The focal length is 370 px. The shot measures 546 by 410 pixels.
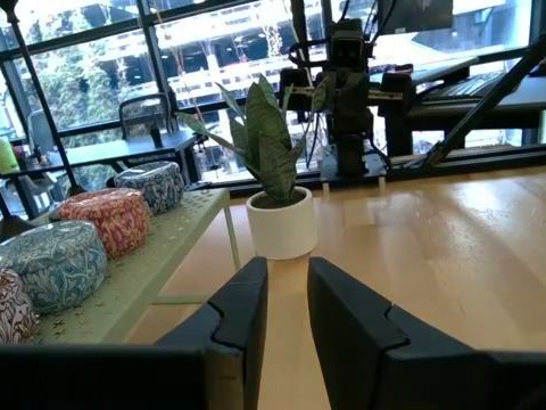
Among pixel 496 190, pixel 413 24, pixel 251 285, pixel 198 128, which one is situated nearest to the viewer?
pixel 251 285

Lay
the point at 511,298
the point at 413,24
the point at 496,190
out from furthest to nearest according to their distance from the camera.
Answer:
the point at 413,24, the point at 496,190, the point at 511,298

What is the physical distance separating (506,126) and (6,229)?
104.1 centimetres

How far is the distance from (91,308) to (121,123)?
321.0 cm

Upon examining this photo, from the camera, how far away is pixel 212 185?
851 millimetres

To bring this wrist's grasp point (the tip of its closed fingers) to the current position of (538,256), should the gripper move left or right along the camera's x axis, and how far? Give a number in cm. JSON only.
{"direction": "right", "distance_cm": 29.5}

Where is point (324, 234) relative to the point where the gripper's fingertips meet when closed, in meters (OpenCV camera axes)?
(0.074, 0.024, 0.459)

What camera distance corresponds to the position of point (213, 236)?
0.62 metres

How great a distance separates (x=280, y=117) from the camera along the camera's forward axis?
44.2 centimetres

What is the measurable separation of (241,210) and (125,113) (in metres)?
2.75

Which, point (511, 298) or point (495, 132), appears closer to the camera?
point (511, 298)

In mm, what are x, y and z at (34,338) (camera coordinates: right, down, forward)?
(-116, 65, 171)

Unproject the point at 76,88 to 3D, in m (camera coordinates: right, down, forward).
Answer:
(-1.726, -1.025, 3.129)

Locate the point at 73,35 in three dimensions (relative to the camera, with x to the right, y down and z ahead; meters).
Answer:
(-1.689, -1.428, 3.005)

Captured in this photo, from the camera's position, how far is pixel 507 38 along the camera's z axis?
2.89 meters

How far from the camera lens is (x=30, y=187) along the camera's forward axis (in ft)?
8.78

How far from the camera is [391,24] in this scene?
44.83 inches

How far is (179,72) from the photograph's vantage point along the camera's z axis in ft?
10.06

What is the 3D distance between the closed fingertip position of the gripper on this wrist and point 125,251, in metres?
0.19

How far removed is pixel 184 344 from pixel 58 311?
18.3cm

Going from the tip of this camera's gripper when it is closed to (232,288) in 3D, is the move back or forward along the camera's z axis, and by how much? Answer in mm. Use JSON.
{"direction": "back", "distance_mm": 28}

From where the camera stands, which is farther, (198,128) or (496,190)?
(496,190)

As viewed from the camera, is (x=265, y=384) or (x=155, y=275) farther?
(x=265, y=384)

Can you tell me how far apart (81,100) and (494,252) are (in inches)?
137.07

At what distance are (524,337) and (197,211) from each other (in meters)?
0.30

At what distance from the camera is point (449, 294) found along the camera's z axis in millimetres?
387

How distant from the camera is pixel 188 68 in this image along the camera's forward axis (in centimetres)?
305.5
